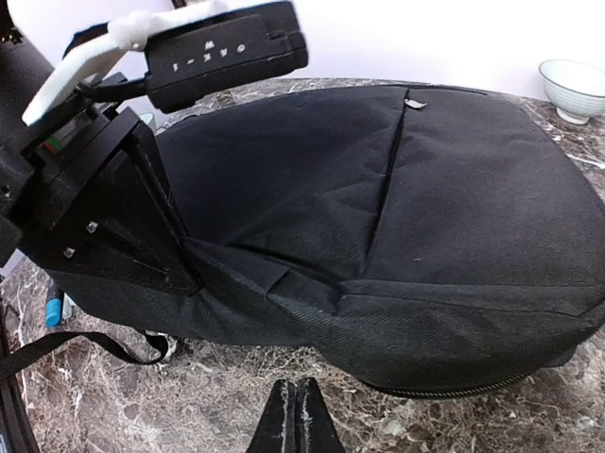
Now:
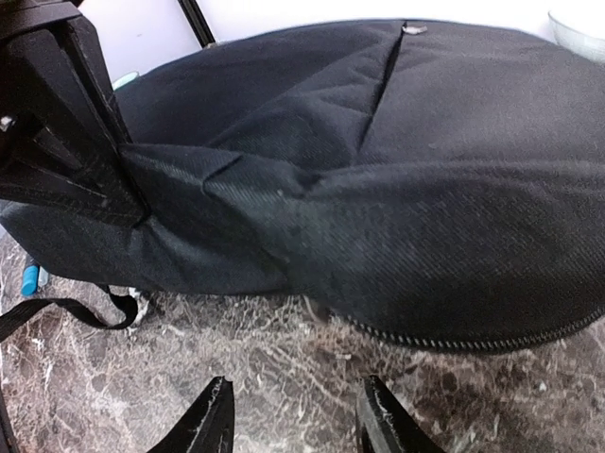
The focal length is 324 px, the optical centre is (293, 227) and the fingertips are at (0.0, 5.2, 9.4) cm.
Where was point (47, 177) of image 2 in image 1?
[116, 257]
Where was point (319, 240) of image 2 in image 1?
[344, 340]
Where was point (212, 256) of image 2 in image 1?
[253, 322]
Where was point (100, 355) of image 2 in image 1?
[132, 387]
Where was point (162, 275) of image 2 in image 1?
[206, 330]
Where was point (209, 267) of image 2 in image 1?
[249, 329]
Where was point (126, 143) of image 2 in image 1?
[185, 236]
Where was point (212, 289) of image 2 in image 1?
[248, 342]
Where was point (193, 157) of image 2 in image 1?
[254, 269]
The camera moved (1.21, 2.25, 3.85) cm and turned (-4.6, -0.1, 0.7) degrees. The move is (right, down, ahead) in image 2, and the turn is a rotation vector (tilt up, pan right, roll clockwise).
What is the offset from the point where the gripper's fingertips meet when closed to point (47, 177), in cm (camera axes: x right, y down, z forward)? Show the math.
Same point in image 1: (116, 257)
Lens distortion: too large to triangulate
Depth ~ 9.7 cm
Right of the camera ~ -9.3 cm
Down from the camera ~ -1.9 cm
From the fingertips = (right, down, depth) - fingertips = (-9.3, -1.9, 9.7) - (0.0, 5.2, 9.4) = (-9.3, -7.1, 0.3) cm
Between the fingers? no
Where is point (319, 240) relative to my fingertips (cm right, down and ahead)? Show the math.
Same point in image 1: (344, 340)
Lens distortion: too large to triangulate
Depth ~ 6.9 cm
Right of the camera = (x - centre x) * depth / focal length = (319 - 293) * 6.9 / 324 = 0.6 cm
Down from the camera = (y - centre y) * depth / focal length = (240 - 227) * 6.9 / 324 = 0.3 cm
From the fingertips = (right, down, depth) - fingertips = (0.6, 0.3, 6.9) - (0.0, 5.2, 9.4) = (0.6, -4.9, -2.5) cm
Between the fingers? no
